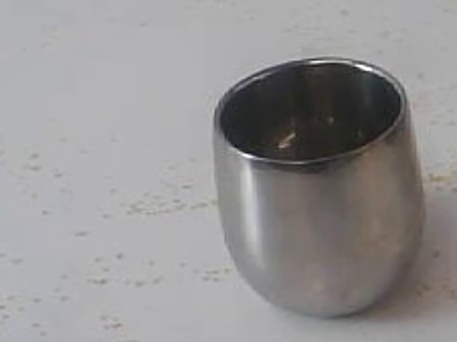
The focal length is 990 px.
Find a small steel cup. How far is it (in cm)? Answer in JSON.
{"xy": [360, 183], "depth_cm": 31.2}
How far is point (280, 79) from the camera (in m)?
0.36
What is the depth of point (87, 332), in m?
0.36
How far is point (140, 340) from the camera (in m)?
0.36
